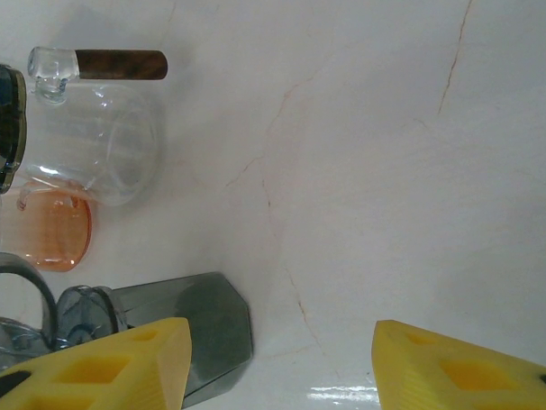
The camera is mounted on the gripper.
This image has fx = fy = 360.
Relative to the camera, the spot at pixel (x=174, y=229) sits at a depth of 31.2 cm.
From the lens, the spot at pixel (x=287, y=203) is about 24.2 cm away.
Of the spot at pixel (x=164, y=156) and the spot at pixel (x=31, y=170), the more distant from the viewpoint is the spot at pixel (x=164, y=156).
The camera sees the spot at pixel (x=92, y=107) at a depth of 30.5 cm.
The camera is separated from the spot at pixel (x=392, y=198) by 20.0 cm.
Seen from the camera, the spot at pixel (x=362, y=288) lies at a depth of 20.8 cm.
